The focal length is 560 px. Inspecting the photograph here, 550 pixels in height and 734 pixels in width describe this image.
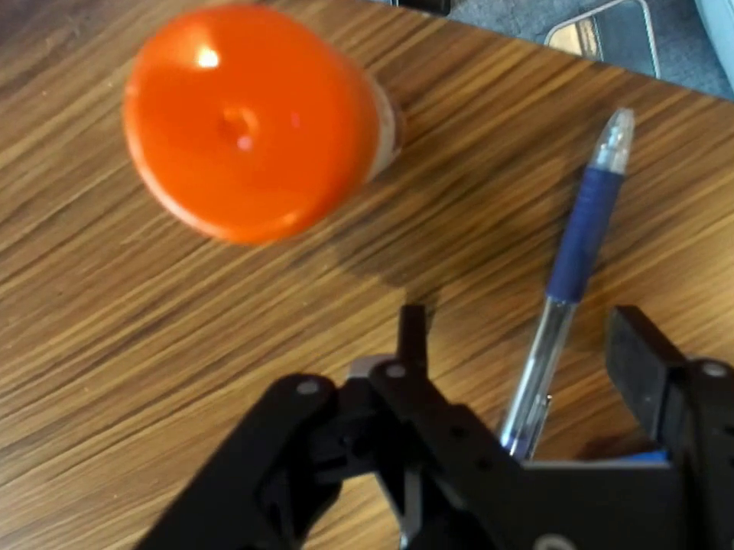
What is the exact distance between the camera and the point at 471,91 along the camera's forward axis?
0.156 metres

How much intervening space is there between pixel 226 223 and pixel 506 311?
121 mm

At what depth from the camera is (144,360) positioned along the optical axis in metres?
0.190

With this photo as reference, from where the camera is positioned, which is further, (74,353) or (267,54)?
(74,353)

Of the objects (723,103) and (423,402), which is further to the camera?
(723,103)

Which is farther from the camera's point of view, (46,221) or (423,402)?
(46,221)

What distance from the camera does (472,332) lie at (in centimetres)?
17.5

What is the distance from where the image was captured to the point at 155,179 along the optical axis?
0.067m

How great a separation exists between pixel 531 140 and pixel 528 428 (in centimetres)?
9.1

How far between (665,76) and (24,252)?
61.1 cm

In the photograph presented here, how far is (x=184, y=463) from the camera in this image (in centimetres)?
19.9

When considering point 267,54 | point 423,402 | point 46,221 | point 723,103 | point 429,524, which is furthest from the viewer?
point 46,221

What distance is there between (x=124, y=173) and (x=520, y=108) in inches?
4.64

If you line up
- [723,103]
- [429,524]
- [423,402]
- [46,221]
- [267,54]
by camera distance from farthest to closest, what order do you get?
[46,221] > [723,103] > [423,402] > [429,524] > [267,54]

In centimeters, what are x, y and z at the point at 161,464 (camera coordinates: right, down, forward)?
(-7.0, 6.5, 20.0)

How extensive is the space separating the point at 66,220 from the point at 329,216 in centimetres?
8.1

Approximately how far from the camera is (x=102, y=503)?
0.678 ft

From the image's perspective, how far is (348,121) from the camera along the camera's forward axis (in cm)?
6.5

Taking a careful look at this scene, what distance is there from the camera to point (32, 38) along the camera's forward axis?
0.167 meters

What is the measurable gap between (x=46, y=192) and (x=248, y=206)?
14.2 centimetres

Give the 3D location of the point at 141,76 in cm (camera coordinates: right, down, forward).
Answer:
(-2.4, -2.2, 6.4)

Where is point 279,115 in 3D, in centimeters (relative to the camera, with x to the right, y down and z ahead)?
(-0.9, -1.7, 6.2)

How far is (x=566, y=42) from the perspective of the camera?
561 millimetres
